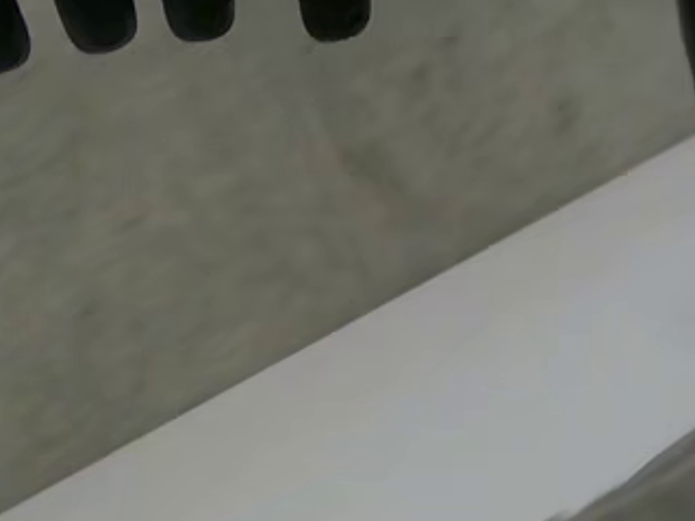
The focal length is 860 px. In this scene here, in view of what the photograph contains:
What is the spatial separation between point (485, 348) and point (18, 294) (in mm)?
317

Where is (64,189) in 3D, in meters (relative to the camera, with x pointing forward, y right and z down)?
(0.587, -0.194, -0.048)

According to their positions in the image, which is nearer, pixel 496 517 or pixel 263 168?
pixel 496 517

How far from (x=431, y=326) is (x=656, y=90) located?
33.7 cm

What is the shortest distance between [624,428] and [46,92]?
1.397 feet

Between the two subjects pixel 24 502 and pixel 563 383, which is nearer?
pixel 563 383

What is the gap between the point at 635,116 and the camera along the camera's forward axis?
0.753m

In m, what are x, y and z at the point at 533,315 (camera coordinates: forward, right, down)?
(0.538, 0.117, 0.035)

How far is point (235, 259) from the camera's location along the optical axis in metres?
0.634

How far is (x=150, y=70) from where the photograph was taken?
1.969ft

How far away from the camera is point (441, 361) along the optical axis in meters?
0.530

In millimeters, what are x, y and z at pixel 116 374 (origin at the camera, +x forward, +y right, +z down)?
(611, -166, 82)

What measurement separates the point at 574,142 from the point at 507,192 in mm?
78

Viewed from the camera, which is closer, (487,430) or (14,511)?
(487,430)

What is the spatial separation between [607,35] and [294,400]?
42.1 cm

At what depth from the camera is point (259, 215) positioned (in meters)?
0.638

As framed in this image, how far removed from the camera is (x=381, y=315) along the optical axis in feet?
2.146

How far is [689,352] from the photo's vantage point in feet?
1.378

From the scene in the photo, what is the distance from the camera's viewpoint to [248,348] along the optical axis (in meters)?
0.644

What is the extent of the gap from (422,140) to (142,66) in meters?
0.222

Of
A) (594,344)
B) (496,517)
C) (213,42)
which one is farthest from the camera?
(213,42)

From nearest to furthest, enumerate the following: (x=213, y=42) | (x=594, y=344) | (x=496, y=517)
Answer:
(x=496, y=517), (x=594, y=344), (x=213, y=42)

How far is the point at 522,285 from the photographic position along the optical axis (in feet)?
1.951
